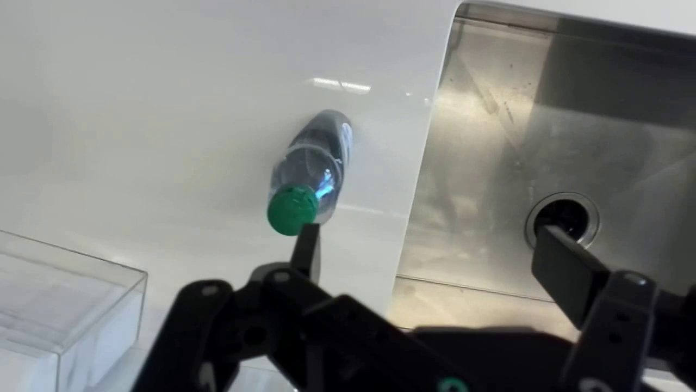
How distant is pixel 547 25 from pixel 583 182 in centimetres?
26.0

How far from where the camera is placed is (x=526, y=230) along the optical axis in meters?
0.666

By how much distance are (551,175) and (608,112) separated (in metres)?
0.118

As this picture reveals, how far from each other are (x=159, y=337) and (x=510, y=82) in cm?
60.2

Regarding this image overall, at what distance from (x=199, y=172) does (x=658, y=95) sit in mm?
651

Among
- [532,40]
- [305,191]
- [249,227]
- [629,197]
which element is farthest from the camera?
[629,197]

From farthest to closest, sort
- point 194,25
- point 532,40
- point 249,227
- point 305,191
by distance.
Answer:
point 532,40 > point 249,227 > point 194,25 > point 305,191

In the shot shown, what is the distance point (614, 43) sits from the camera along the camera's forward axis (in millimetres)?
559

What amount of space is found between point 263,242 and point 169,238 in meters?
0.119

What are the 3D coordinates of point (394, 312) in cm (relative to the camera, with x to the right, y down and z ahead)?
(7.9, 20.5, 71.4)

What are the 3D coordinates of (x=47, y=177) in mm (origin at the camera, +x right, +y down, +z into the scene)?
(-368, -24, 484)

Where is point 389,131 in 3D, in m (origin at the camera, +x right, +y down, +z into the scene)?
(0.043, -0.074, 0.447)

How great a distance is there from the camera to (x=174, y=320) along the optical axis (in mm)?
95

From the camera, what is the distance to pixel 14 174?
0.485 metres

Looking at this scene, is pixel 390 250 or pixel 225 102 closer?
pixel 225 102

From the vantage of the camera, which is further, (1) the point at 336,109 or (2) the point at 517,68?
(2) the point at 517,68

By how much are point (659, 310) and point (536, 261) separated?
0.168 feet

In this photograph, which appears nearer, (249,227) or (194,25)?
(194,25)

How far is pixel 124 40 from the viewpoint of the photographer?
42.8 centimetres

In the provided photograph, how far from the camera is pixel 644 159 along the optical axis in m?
0.621

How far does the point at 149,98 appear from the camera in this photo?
1.465 ft

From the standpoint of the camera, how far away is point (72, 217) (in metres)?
0.499

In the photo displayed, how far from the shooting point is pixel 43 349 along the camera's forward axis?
1.262 ft
